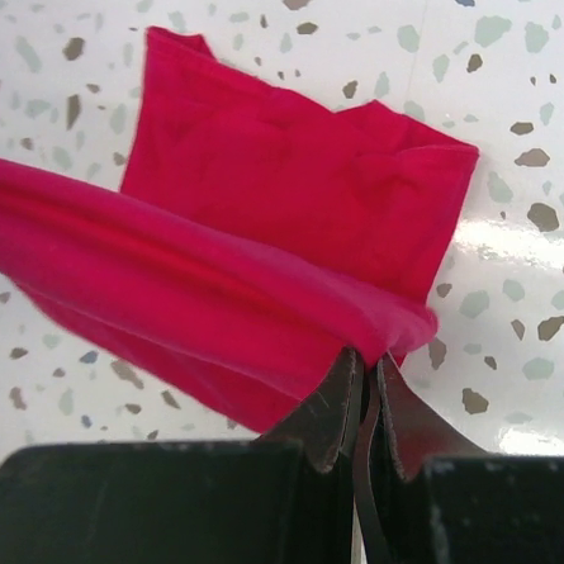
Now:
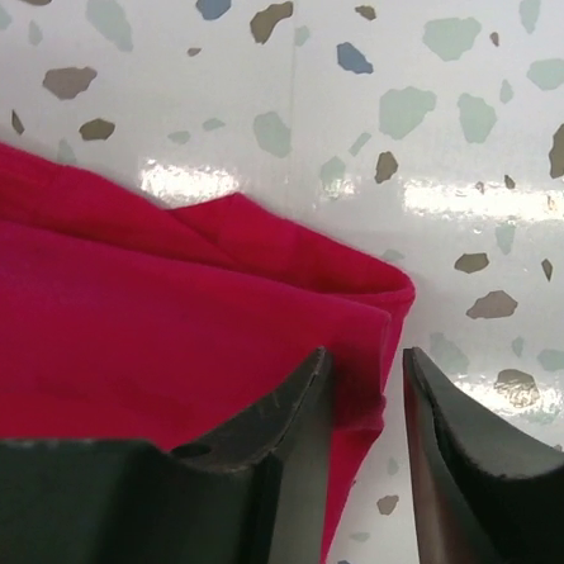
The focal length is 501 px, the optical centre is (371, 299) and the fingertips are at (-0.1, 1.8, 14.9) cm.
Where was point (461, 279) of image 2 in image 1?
[514, 138]
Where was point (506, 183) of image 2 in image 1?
[550, 79]
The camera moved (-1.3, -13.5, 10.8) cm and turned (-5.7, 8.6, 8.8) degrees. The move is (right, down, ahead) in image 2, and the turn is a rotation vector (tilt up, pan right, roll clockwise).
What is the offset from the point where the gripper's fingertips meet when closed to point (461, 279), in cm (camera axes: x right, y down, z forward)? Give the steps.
Same point in image 1: (514, 138)
Lens distortion: small
Without the rotation = (514, 138) rotated by (5.7, -8.6, -8.8) degrees = (410, 72)
Parallax in y = 72 − 279 = -207 px
Pixels from centre = 72 − 299 = -227 px
Depth = (focal length × move down − pixels from centre × move ahead) ÷ parallax = (501 × (-13.5) − (-227) × 10.8) ÷ (-207) = (-6763.5 − (-2451.6)) ÷ (-207) = -4311.9 ÷ (-207) = 20.8 cm
Right of the camera = (x − centre x) × depth ÷ focal length = (461 − 371) × 20.8 ÷ 501 = 3.7 cm
Down from the camera = (y − centre y) × depth ÷ focal length = (279 − 299) × 20.8 ÷ 501 = -0.8 cm
From the fingertips = (right, down, depth) − fingertips = (3.7, -0.8, 20.8) − (-0.1, 1.8, 14.9) = (3.8, -2.6, 5.9) cm
Would closing now pinch that exact spot? no
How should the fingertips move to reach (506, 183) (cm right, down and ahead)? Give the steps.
Same point in image 1: (550, 79)
Lens distortion: small
Without the rotation = (550, 79) rotated by (5.7, -8.6, -8.8) degrees = (437, 6)
Parallax in y = 6 − 183 = -177 px
Pixels from centre = 6 − 299 = -293 px
Depth = (focal length × move down − pixels from centre × move ahead) ÷ parallax = (501 × (-13.5) − (-293) × 10.8) ÷ (-177) = (-6763.5 − (-3164.4)) ÷ (-177) = -3599.1 ÷ (-177) = 20.3 cm
Right of the camera = (x − centre x) × depth ÷ focal length = (506 − 371) × 20.3 ÷ 501 = 5.5 cm
Down from the camera = (y − centre y) × depth ÷ focal length = (183 − 299) × 20.3 ÷ 501 = -4.7 cm
From the fingertips = (right, down, depth) − fingertips = (5.5, -4.7, 20.3) − (-0.1, 1.8, 14.9) = (5.6, -6.5, 5.4) cm
Would closing now pinch that exact spot? no
